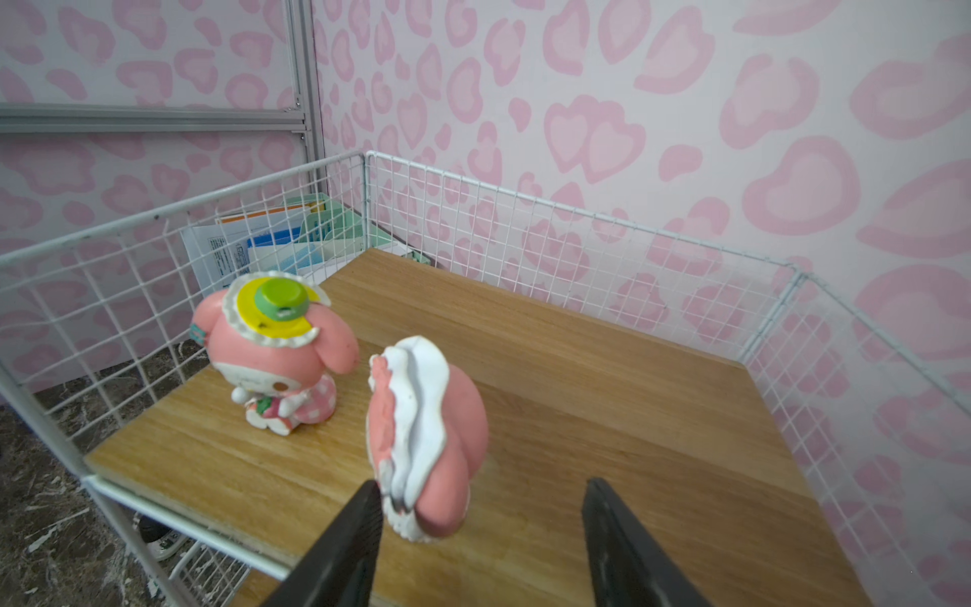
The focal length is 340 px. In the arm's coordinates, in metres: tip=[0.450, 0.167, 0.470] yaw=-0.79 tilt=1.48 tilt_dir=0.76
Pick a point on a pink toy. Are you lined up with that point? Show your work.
Pink toy: at (426, 436)
Going straight down, the gripper lands at: (463, 565)
Error right in the picture ≈ -0.018 m
Error up in the picture ≈ 0.004 m
Picture right, in the arm's axes = (cos(yaw), sin(yaw)) = (cos(-0.79), sin(-0.79)) = (0.704, -0.710)
Picture up, in the arm's axes = (-sin(yaw), cos(yaw)) = (0.710, 0.704)
Move = error right × picture right + error up × picture up = -0.018 × (0.704, -0.710) + 0.004 × (0.710, 0.704) = (-0.010, 0.016) m
New position = tip + move = (0.450, 0.167) + (-0.010, 0.016) = (0.440, 0.183) m
Distance to move = √((-0.010)² + 0.016²) = 0.019 m
Lined up (within 0.02 m)? 0.019 < 0.02, so yes
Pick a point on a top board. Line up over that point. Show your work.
Top board: at (603, 367)
Going straight down, the gripper lands at: (463, 565)
Error right in the picture ≈ 0.081 m
Error up in the picture ≈ 0.104 m
Picture right, in the arm's axes = (cos(yaw), sin(yaw)) = (cos(-0.79), sin(-0.79)) = (0.704, -0.710)
Picture up, in the arm's axes = (-sin(yaw), cos(yaw)) = (0.710, 0.704)
Move = error right × picture right + error up × picture up = 0.081 × (0.704, -0.710) + 0.104 × (0.710, 0.704) = (0.131, 0.016) m
New position = tip + move = (0.450, 0.167) + (0.131, 0.016) = (0.581, 0.183) m
Distance to move = √(0.131² + 0.016²) = 0.132 m
Already lined up (within 0.02 m)? 0.132 ≥ 0.02, so no
